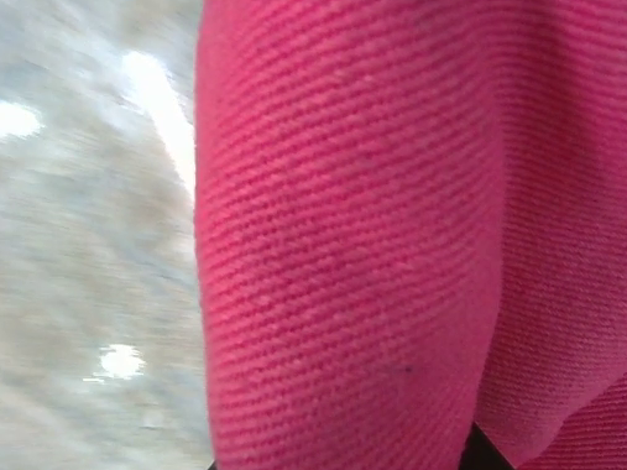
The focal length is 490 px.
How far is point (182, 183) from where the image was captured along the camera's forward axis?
5.25 inches

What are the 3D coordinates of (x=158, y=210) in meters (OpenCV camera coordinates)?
(-0.043, -0.007, 0.138)

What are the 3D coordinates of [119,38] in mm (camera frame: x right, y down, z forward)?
(-51, -51, 130)

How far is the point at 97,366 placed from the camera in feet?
0.514

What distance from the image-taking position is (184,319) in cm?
14.3

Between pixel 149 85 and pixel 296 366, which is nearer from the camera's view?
pixel 296 366

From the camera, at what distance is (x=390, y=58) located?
0.051 m

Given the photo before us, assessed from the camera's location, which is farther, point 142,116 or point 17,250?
point 17,250

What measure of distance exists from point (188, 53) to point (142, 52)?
0.044 feet

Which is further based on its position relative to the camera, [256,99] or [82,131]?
[82,131]

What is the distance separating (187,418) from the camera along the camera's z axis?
0.494ft

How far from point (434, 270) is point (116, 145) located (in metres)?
0.110

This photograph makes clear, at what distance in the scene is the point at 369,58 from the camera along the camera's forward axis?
2.00 inches

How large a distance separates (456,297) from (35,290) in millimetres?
145

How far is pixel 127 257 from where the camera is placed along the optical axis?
0.473 ft

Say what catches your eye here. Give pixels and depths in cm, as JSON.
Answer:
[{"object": "pants", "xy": [341, 241], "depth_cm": 5.2}]

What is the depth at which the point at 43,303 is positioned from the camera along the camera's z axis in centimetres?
15.8

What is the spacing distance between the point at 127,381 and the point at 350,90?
0.441 ft
